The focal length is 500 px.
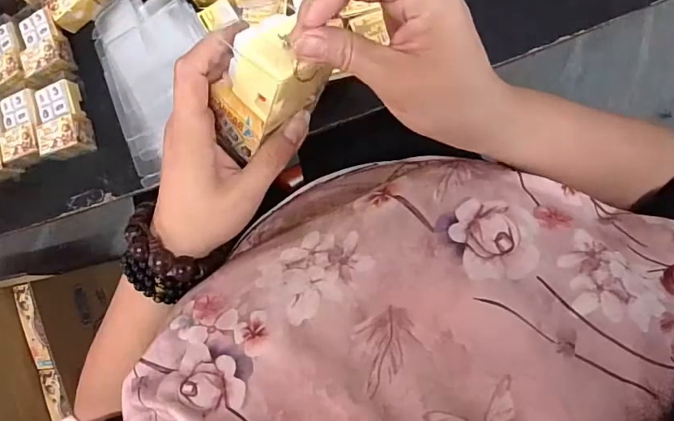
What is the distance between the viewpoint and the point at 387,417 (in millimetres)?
207

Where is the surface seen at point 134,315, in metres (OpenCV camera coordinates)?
(-0.134, 0.076, 0.315)

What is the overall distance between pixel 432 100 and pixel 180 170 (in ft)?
0.481

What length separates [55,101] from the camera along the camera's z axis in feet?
1.524

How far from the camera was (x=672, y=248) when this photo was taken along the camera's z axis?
0.692ft

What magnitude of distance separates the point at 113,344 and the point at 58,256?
1089 mm

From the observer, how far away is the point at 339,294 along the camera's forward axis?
256 mm

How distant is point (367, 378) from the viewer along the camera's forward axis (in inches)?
8.80

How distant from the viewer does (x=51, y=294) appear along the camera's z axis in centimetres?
72.2

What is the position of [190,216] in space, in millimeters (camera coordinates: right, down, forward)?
(-85, 5, 282)

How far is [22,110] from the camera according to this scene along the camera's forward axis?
0.464 m

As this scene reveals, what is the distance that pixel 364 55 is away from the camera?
0.770ft

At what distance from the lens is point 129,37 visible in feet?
1.561

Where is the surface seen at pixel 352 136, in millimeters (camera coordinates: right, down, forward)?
(18, -82, 548)
